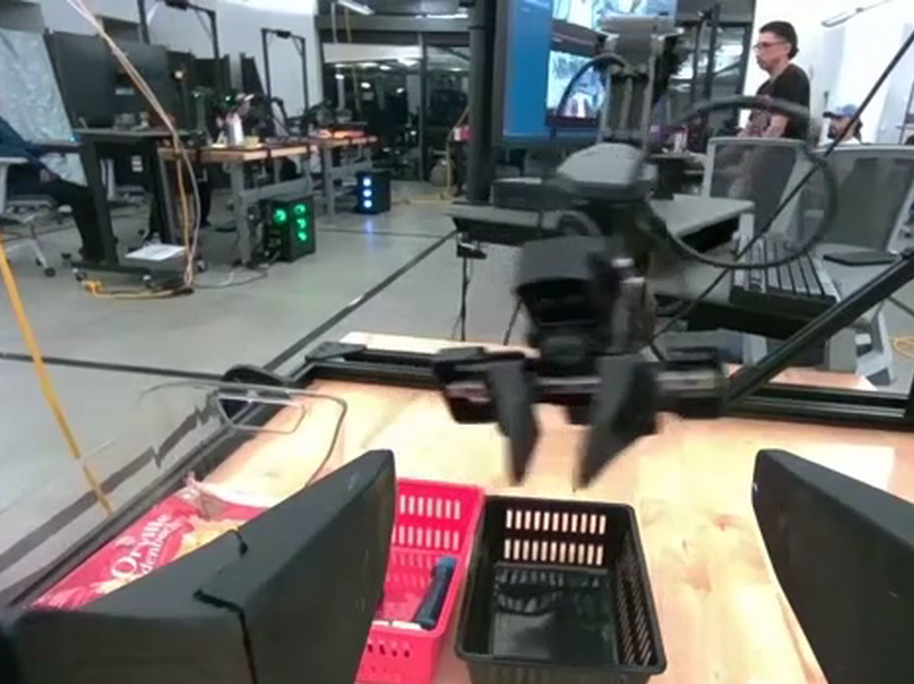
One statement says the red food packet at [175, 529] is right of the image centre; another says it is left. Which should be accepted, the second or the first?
The second.

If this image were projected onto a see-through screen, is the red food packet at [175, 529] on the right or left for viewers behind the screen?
Right.

